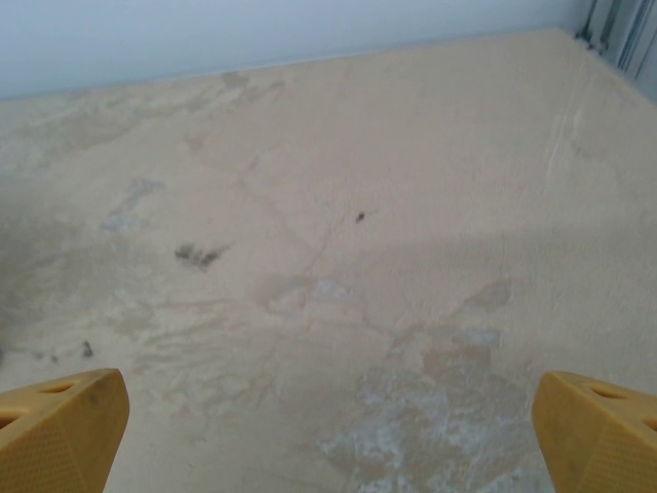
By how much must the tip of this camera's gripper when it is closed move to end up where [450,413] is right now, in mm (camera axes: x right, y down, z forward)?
(49, 33, 66)

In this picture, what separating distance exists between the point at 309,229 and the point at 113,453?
166 mm

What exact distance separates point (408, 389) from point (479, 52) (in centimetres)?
34.4

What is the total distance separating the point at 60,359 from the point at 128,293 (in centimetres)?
4.5

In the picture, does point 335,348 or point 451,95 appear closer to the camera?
point 335,348

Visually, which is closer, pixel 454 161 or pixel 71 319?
pixel 71 319

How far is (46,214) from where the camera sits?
0.944 feet

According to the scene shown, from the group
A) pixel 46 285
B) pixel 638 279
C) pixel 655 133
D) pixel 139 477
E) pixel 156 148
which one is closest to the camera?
pixel 139 477

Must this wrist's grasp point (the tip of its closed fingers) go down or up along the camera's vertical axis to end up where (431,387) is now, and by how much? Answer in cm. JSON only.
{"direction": "down", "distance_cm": 2.6}

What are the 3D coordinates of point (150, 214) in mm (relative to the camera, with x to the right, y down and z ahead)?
(-119, -20, 273)

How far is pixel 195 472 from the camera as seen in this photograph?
0.156 meters

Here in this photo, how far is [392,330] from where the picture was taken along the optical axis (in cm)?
18.8

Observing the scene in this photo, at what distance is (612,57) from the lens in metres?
0.399

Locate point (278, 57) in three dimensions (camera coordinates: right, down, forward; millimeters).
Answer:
(-52, -206, 443)

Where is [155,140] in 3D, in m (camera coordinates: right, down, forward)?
(-0.145, -0.088, 0.343)

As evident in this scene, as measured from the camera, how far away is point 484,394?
16.3 cm

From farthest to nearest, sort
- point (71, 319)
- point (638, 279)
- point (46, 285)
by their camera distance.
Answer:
point (46, 285)
point (71, 319)
point (638, 279)

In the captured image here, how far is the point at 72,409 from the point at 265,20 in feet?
1.636

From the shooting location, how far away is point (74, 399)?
7.8 cm

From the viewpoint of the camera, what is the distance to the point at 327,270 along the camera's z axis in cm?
21.8

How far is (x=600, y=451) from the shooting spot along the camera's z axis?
73 mm

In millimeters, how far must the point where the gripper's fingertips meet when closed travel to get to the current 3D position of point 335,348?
93

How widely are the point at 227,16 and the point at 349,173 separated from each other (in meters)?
0.323

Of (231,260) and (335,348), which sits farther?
(231,260)

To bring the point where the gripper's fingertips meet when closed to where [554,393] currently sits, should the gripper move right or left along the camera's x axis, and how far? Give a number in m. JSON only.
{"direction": "right", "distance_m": 0.049}

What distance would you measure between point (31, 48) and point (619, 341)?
0.650 m

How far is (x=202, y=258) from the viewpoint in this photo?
9.31 inches
